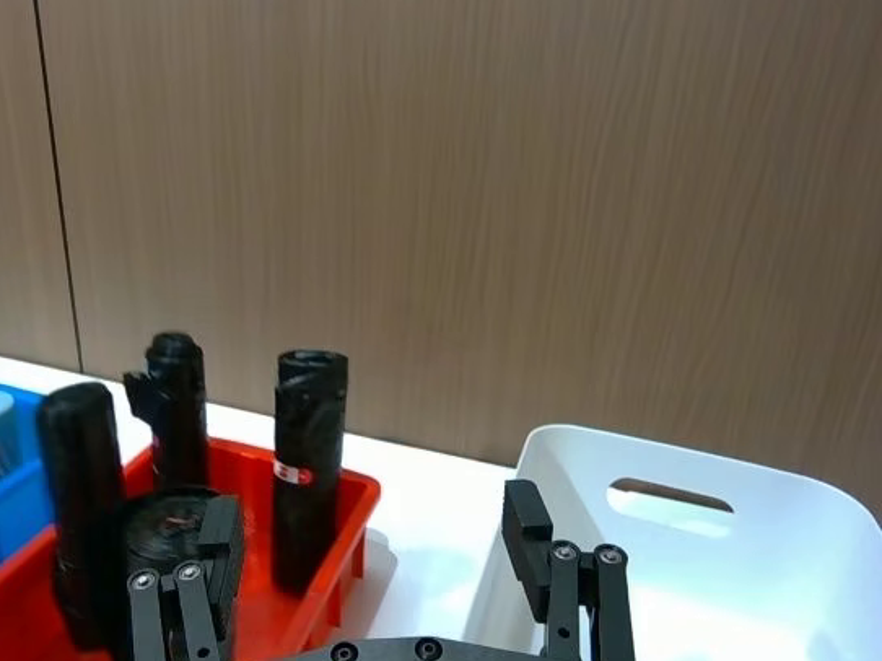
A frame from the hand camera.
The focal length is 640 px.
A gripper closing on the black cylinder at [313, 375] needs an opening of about 4.1 cm.
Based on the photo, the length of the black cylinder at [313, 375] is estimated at 16.3 cm.
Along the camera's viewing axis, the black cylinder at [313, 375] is 39.5 cm out.
